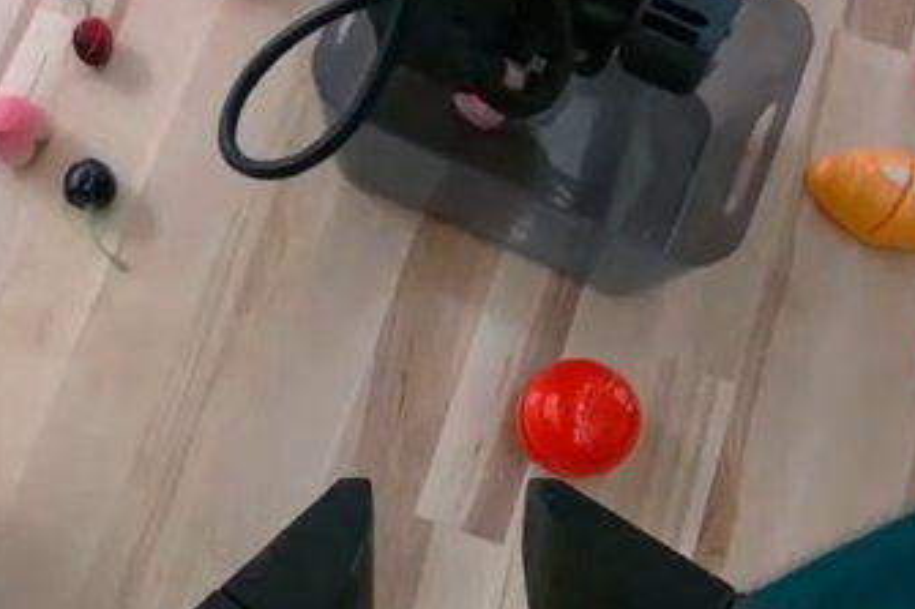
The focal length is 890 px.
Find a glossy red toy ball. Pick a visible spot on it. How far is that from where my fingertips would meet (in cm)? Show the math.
Where the fingertips would meet: pixel (465, 526), depth ≈ 11.0 cm
Glossy red toy ball: pixel (580, 413), depth ≈ 39.2 cm
Forward = object depth - fingertip depth = 39.2 - 11.0 = 28.2 cm
Right of the fingertips ≈ 7.7 cm
Down from the fingertips ≈ -0.1 cm
Distance = √(forward² + right² + down²) = √(28.2² + 7.7² + (-0.1)²) = 29.2 cm
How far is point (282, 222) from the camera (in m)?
0.440
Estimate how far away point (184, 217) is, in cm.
43.8
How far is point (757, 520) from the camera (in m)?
0.427
